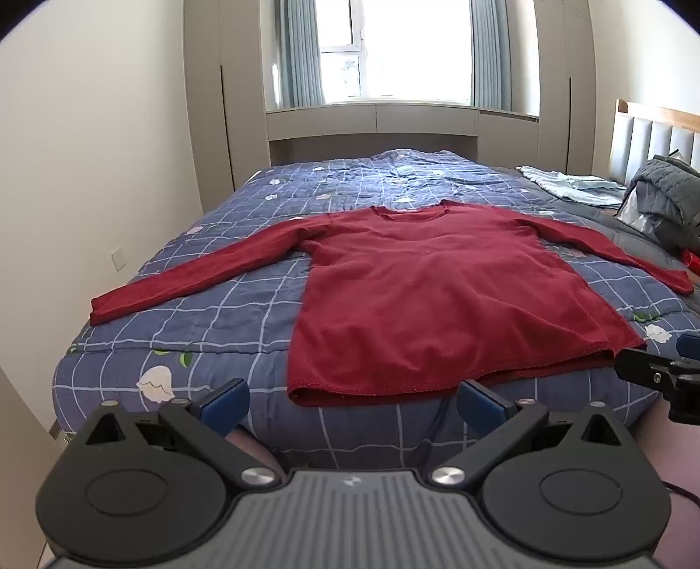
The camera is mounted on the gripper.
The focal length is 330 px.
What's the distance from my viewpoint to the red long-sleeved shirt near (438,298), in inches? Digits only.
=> 14.2
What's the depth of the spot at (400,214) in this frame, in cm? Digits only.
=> 65.9
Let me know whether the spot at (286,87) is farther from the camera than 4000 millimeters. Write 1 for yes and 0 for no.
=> 0
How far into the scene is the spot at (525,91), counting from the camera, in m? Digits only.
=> 1.836
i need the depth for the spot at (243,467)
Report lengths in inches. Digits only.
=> 2.4
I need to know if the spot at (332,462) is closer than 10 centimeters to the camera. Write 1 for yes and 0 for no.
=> 0
